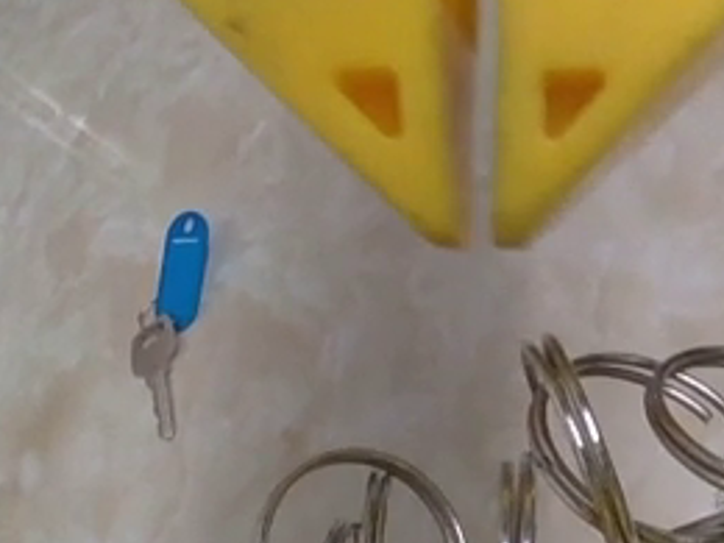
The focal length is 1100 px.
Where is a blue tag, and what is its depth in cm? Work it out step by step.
Position in the image: (190, 235)
Opposite edges: (175, 324), (192, 214)
Size in the image = √((192 − 175)² + (324 − 214)²) = 111 px
Physical size ≈ 4.5 cm
Depth = focal length × physical size ÷ size in the image = 1100 × 4.5 ÷ 111 = 44.6 cm
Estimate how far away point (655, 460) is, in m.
0.306
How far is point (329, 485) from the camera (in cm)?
35.6
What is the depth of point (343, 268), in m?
0.397
